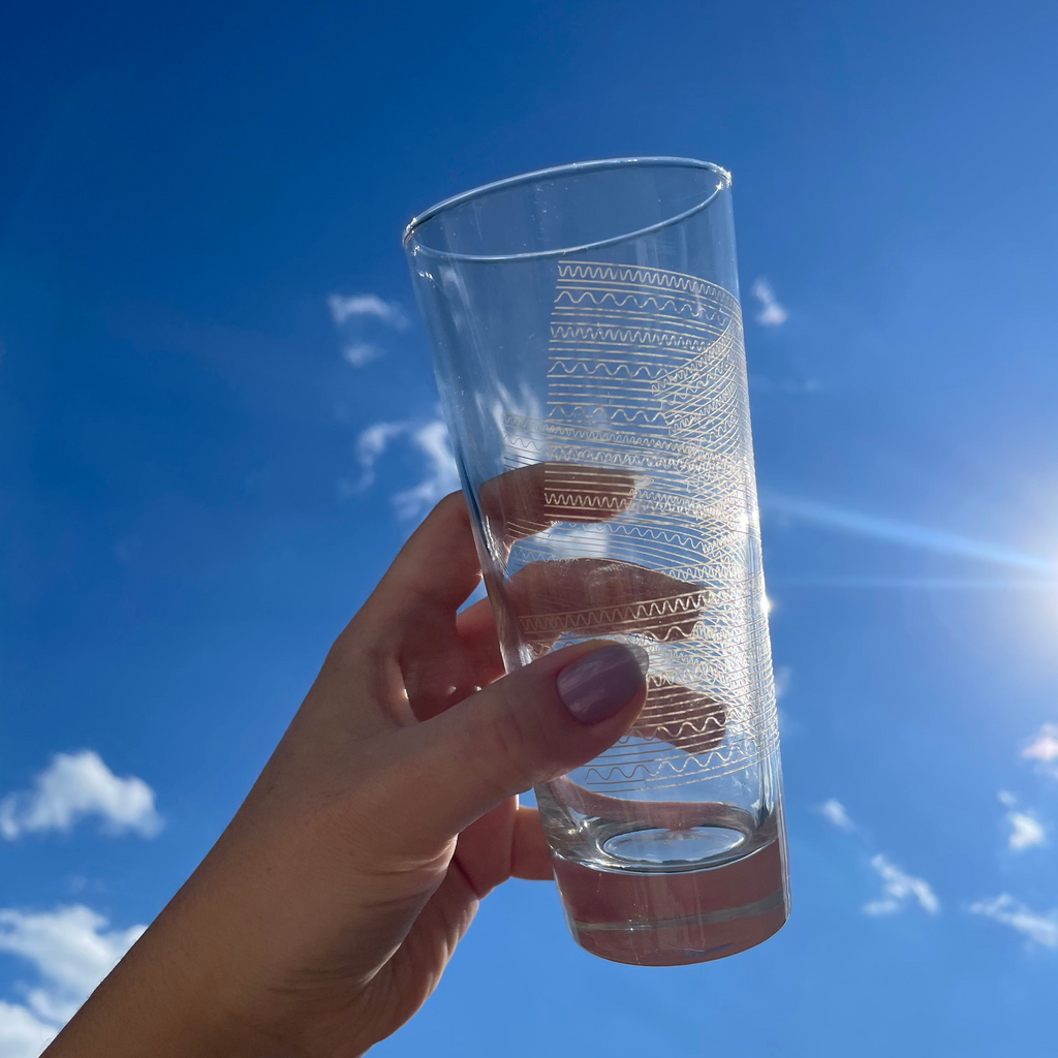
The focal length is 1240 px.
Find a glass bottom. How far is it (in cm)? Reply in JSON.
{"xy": [671, 882], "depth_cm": 25.2}
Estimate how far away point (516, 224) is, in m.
0.244
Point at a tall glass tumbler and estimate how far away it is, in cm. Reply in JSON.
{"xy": [620, 526], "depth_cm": 25.0}
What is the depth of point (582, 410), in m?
0.247
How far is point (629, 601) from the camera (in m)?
0.248
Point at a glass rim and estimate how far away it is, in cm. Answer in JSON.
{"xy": [563, 172], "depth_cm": 24.6}
